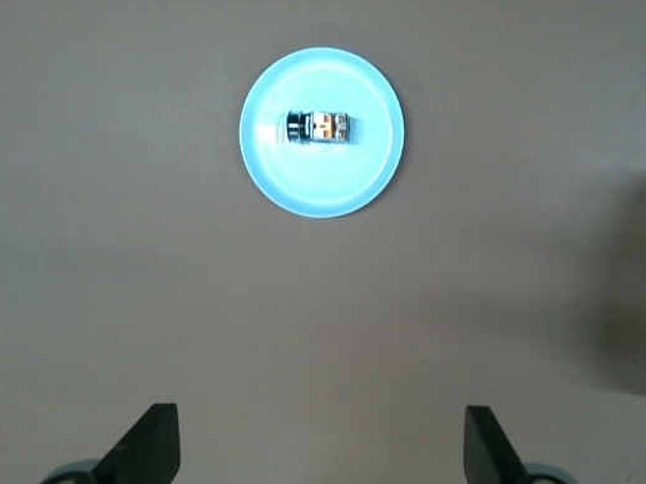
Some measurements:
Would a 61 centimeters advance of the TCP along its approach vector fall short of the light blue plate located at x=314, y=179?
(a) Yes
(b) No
b
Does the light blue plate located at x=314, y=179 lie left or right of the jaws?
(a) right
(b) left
b
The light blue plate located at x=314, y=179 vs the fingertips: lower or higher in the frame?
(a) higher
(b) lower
a
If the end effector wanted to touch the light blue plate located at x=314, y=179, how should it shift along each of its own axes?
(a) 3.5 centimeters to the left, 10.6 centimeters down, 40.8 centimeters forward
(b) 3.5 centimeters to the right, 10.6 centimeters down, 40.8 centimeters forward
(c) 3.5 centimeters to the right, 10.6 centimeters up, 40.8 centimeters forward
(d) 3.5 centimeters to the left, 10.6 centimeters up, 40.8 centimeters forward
d
